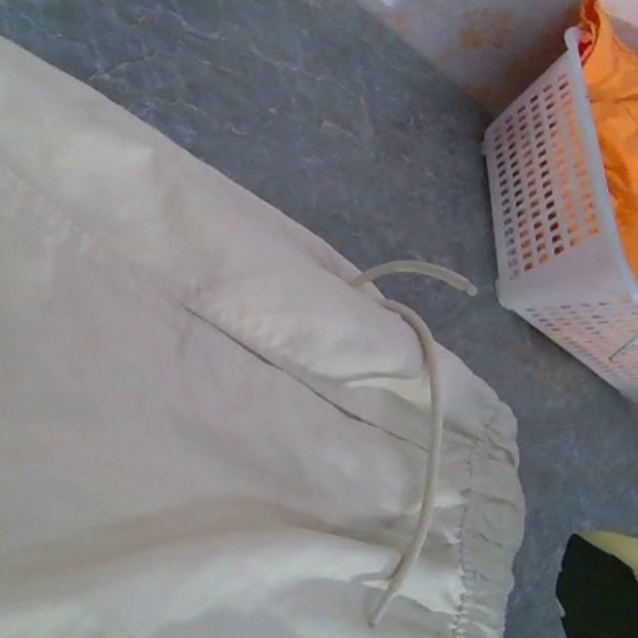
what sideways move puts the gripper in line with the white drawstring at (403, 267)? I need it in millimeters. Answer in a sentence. In the left-right direction, the white drawstring at (403, 267) is displaced from the claw by 89 mm right.
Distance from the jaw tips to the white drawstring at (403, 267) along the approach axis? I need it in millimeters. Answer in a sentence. Measured along the approach axis, the fingertips are short of the white drawstring at (403, 267) by 260 mm.
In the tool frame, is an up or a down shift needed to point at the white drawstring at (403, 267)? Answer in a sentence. For pointing at the white drawstring at (403, 267), the required vertical shift in the gripper frame is down.
